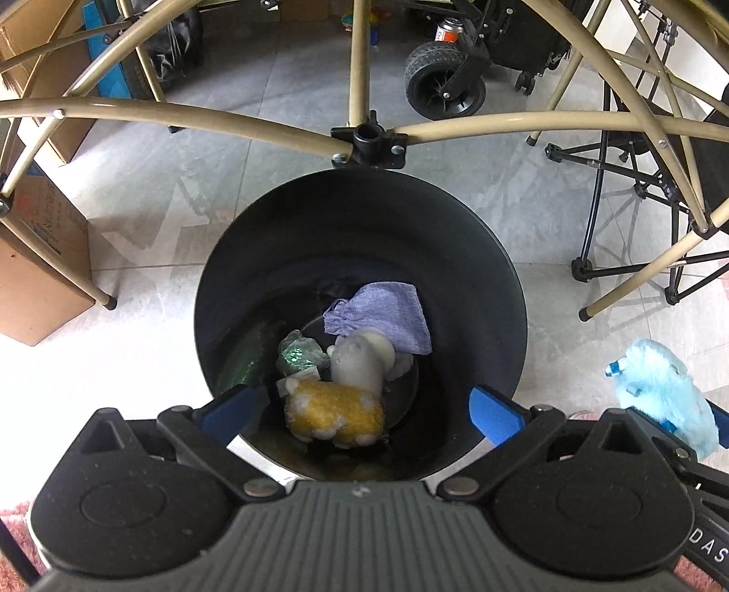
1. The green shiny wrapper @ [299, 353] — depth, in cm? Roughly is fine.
41 cm or so.
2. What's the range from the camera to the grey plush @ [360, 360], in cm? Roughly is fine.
36 cm, roughly.
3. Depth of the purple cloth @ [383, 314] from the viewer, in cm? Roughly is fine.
Around 41 cm.
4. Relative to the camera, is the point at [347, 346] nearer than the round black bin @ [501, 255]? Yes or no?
no
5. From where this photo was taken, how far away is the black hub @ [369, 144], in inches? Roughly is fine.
It's about 8 in away.
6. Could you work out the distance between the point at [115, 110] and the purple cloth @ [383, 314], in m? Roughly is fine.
I'd say 0.35 m.
